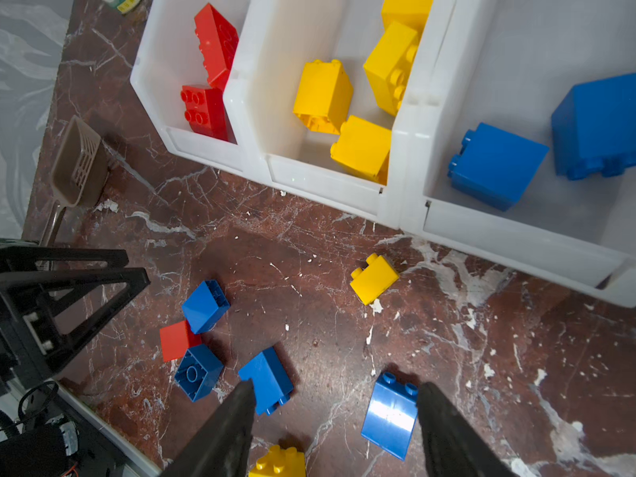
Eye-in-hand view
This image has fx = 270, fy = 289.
Distance from camera to the point at (128, 78) minus distance to the point at (303, 31): what is it?
[1] 7.5 centimeters
[2] 17.7 centimeters
[3] 11.5 centimeters

2

How far back from the lens is the small blue studded plastic brick at (390, 416)?
[1] 28.7 centimeters
[2] 18.1 centimeters

2

Which is nearer in depth, the point at (49, 451) or the point at (284, 227)?
[1] the point at (284, 227)
[2] the point at (49, 451)

1

